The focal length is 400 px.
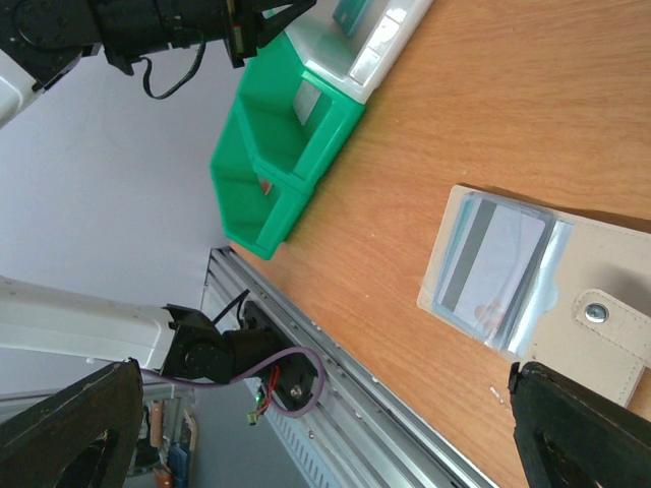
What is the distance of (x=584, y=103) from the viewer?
241 millimetres

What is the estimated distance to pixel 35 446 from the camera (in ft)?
0.200

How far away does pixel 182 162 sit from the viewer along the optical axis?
27.75 inches

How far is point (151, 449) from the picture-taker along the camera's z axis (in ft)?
4.090

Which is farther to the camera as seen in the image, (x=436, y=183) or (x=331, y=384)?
(x=331, y=384)

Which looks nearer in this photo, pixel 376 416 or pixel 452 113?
pixel 452 113

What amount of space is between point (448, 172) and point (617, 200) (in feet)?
0.409

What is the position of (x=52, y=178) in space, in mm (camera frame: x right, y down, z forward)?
(-420, -97, 615)

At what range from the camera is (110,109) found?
0.625m

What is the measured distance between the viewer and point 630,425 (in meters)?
0.064

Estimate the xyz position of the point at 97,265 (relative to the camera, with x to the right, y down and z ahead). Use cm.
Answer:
(-39.2, 4.3, 69.1)

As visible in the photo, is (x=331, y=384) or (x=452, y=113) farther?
(x=331, y=384)

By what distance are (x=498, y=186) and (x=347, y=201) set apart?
181 millimetres

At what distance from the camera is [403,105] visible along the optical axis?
37.4 cm

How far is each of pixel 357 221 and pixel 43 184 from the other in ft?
1.674

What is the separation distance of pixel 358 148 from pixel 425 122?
93mm

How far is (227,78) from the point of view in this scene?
27.47 inches

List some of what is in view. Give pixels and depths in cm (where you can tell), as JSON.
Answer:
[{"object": "card", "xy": [493, 266], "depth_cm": 27.0}, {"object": "holder", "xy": [605, 341]}]
